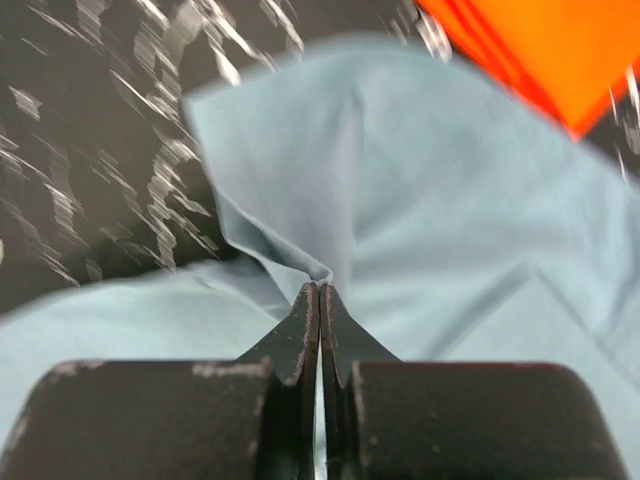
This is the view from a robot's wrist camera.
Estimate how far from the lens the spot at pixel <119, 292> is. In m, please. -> 0.243 meters
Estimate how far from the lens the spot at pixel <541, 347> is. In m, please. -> 0.245 meters
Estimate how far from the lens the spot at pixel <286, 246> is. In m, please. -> 0.238 meters
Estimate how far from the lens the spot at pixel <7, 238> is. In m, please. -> 0.249 meters
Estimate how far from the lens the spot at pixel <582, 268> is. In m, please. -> 0.245 meters
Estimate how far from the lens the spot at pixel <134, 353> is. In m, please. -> 0.245 meters
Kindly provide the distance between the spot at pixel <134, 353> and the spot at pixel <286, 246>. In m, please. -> 0.118 meters
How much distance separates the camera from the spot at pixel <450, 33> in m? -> 0.243 meters
